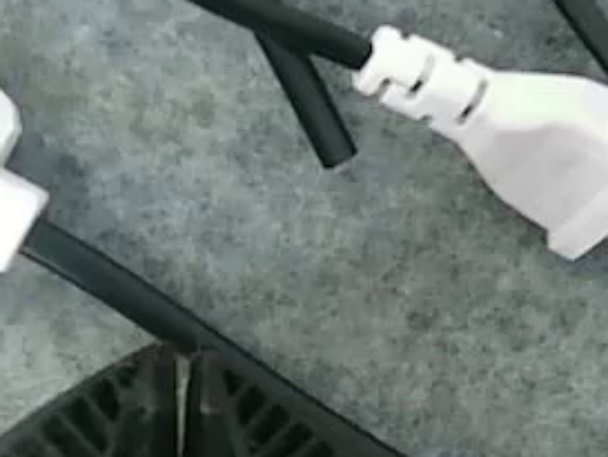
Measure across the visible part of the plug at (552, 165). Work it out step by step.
Physical size ≈ 2.0 cm
Edge pixels: (539, 225), (572, 77)
Size in the image = √((572 - 539)² + (225 - 77)²) = 152 px
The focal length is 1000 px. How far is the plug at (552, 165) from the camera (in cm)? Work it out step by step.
Depth = focal length × physical size / size in the image = 1000 × 2.0 / 152 = 13.2 cm
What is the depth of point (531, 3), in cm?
14.4
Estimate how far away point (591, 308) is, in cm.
14.1
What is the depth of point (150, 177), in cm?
13.8
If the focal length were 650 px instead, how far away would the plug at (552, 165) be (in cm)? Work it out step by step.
Depth = focal length × physical size / size in the image = 650 × 2.0 / 152 = 8.6 cm
